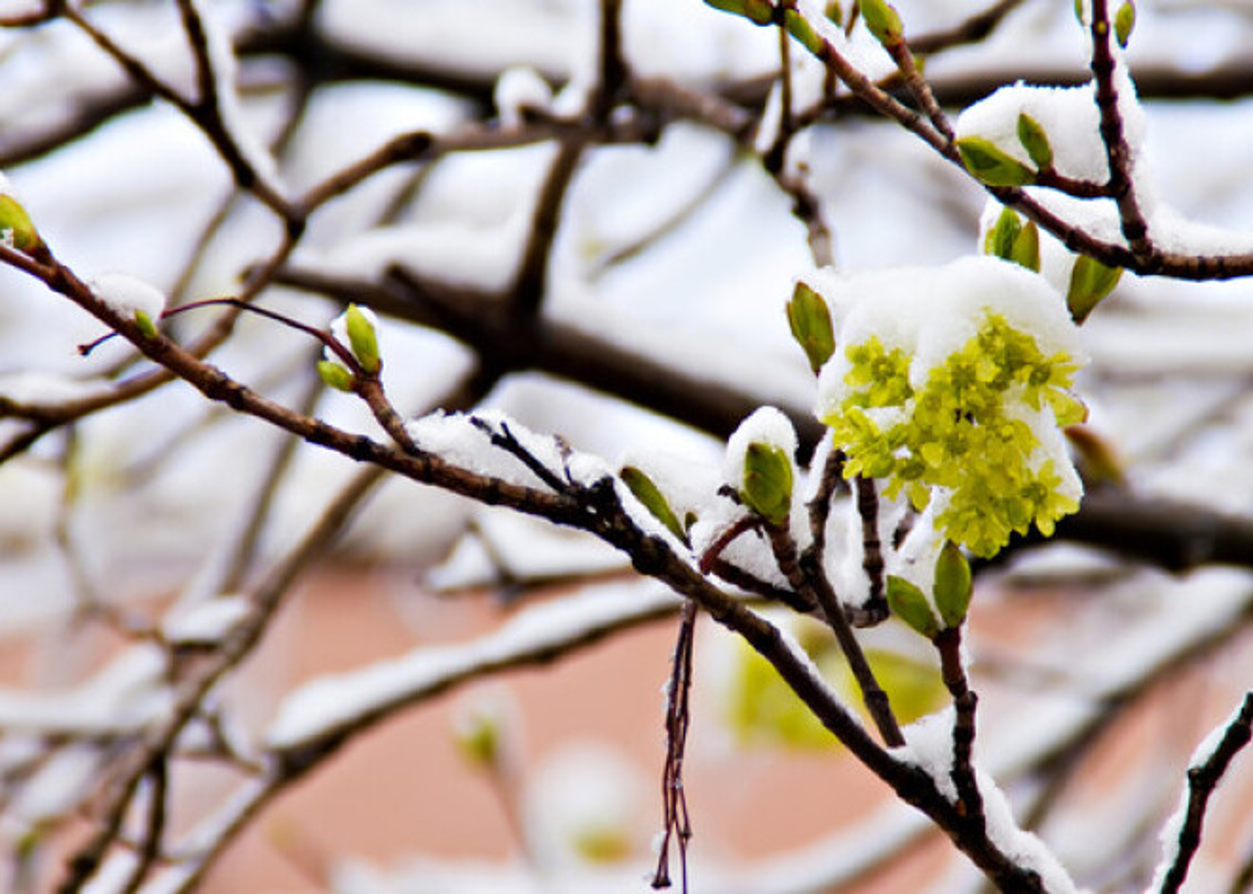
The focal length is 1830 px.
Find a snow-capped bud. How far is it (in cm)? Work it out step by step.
Location: (811, 325)
Edge pixels: (800, 283), (821, 367)
Apparent size = sqrt((821 - 800)^2 + (367 - 283)^2) = 87 px
Physical size: about 1.5 cm
Depth = focal length * physical size / apparent size = 1830 * 1.5 / 87 = 31.6 cm
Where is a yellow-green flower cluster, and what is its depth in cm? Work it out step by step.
Location: (965, 431)
Edge pixels: (841, 390), (1071, 469)
Apparent size = sqrt((1071 - 841)^2 + (469 - 390)^2) = 243 px
Physical size: about 4.0 cm
Depth = focal length * physical size / apparent size = 1830 * 4.0 / 243 = 30.1 cm
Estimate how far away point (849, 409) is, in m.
0.302
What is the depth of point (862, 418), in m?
0.299
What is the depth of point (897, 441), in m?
0.299
